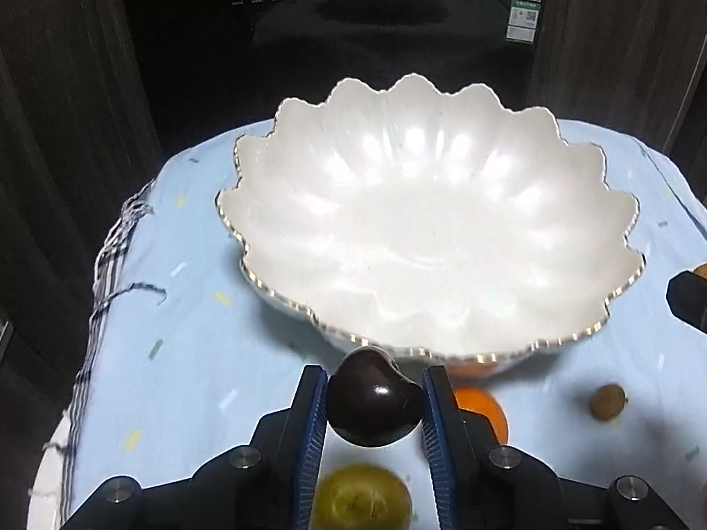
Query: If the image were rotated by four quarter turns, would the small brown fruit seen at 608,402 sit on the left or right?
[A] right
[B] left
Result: A
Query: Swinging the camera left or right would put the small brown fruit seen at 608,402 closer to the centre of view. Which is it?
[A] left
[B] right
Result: B
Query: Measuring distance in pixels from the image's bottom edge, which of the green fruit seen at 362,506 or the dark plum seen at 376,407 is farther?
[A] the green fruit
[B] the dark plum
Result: B
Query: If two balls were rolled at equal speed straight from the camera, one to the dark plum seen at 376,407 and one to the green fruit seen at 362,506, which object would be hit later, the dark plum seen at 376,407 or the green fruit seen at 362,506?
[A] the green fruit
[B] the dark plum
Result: A
